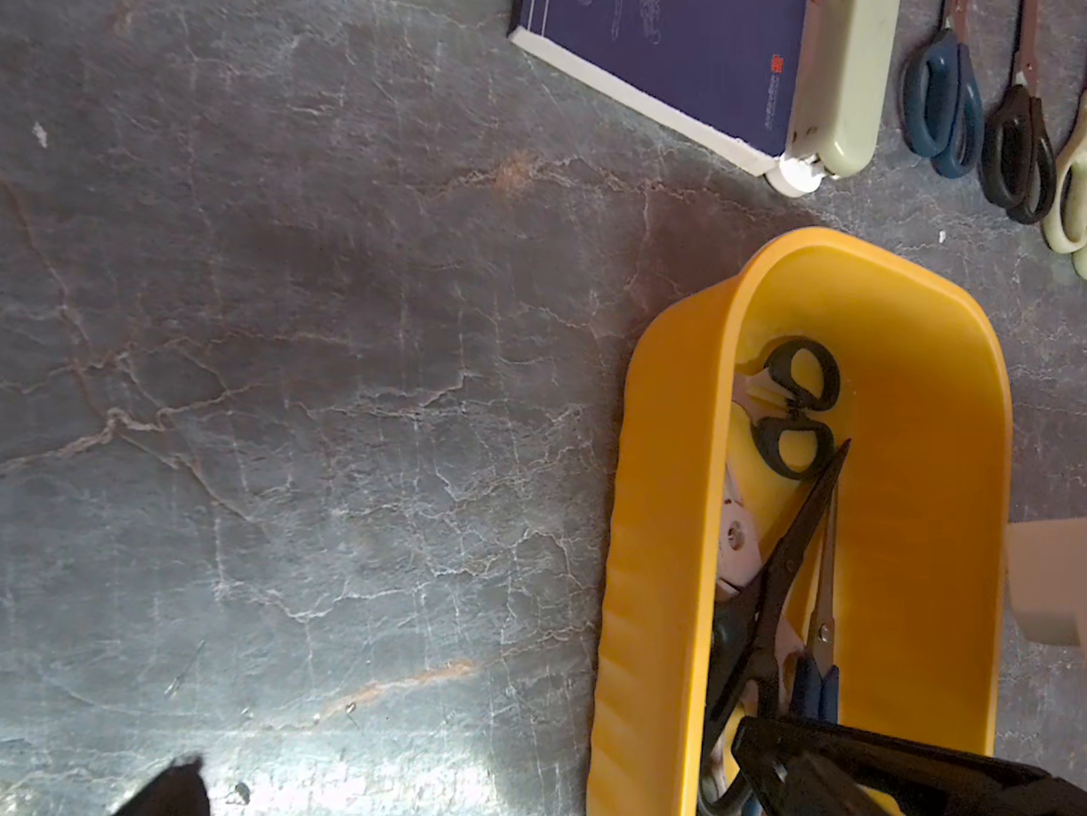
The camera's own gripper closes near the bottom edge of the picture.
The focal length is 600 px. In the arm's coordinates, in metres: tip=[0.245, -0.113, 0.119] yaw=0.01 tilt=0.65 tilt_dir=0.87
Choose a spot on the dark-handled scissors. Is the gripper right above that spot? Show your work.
Dark-handled scissors: at (942, 93)
Spot straight below the gripper: (343, 621)
Offset right in the image: about 0.322 m
Offset up in the image: about 0.235 m
Image right, in the arm's axes = (cos(yaw), sin(yaw)) = (cos(0.01), sin(0.01)) = (1.000, 0.010)
Image up, in the arm's axes = (-sin(yaw), cos(yaw)) = (-0.010, 1.000)
Move = offset right * image right + offset up * image up = 0.322 * (1.000, 0.010) + 0.235 * (-0.010, 1.000) = (0.320, 0.238) m
Target = tip + move = (0.245, -0.113) + (0.320, 0.238) = (0.565, 0.125) m
Length of the move = sqrt(0.320^2 + 0.238^2) = 0.399 m
Lined up (within 0.02 m)? 0.399 >= 0.02, so no
